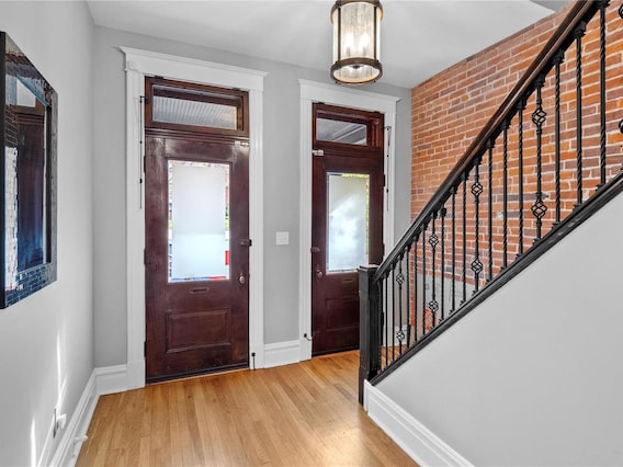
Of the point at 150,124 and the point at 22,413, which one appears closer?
the point at 22,413

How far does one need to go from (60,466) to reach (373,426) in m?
1.77

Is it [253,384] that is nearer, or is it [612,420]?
[612,420]

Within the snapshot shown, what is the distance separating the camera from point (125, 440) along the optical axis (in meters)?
2.26

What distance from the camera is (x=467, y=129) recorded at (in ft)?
11.2

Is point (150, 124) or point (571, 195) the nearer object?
point (571, 195)

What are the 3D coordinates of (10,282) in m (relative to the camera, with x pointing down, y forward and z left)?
(0.17, 1.26, 1.03)

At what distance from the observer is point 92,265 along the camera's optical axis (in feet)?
9.28

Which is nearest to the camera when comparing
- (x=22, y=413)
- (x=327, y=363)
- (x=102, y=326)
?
(x=22, y=413)

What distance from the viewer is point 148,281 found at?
304cm

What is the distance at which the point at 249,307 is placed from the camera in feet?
11.1

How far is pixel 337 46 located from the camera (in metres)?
2.08

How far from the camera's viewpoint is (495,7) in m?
2.59

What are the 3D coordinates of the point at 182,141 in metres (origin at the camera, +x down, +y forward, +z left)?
(-0.78, 3.11, 1.10)

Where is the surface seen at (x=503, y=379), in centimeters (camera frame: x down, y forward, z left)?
(63, 155, -83)

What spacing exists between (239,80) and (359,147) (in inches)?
53.3

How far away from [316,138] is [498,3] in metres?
1.80

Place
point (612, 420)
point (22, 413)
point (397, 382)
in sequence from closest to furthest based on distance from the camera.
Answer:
point (612, 420) → point (22, 413) → point (397, 382)

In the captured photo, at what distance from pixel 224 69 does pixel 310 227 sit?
163 cm

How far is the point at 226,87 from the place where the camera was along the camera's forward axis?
325 centimetres

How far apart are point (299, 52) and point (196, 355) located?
2845 millimetres

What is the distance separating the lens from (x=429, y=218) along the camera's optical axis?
2.04 metres

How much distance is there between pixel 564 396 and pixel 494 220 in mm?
2007
